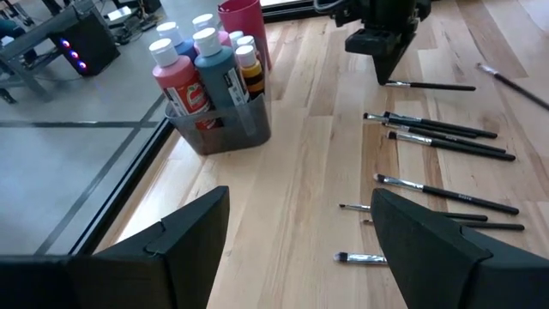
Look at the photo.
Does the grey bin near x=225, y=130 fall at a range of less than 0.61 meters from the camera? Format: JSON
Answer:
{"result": true}
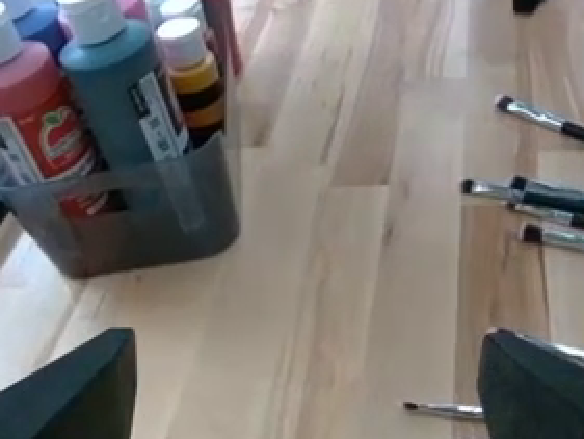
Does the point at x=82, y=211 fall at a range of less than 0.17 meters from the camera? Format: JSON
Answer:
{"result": false}
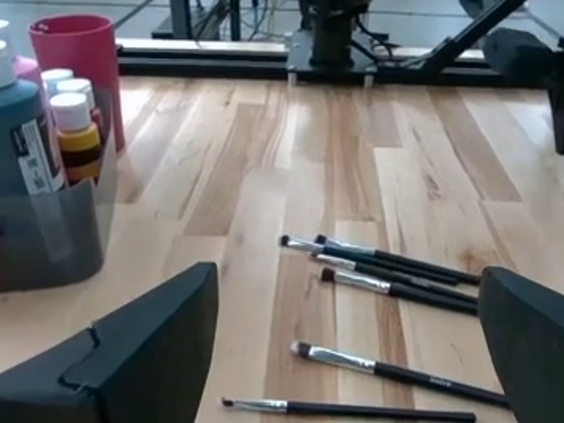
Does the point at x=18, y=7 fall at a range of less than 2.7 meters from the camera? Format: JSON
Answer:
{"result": false}
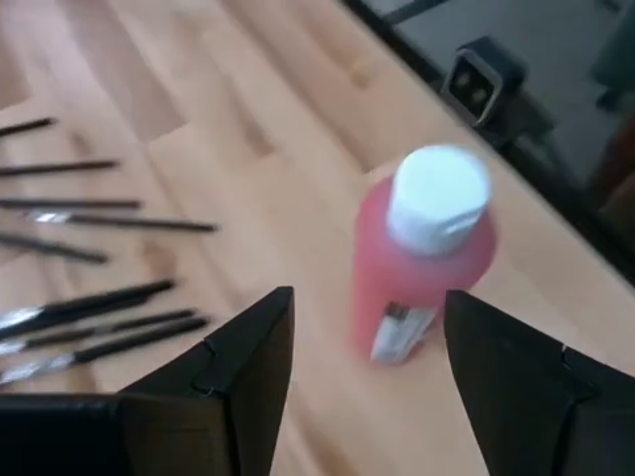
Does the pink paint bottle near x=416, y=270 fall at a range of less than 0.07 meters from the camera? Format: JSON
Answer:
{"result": false}
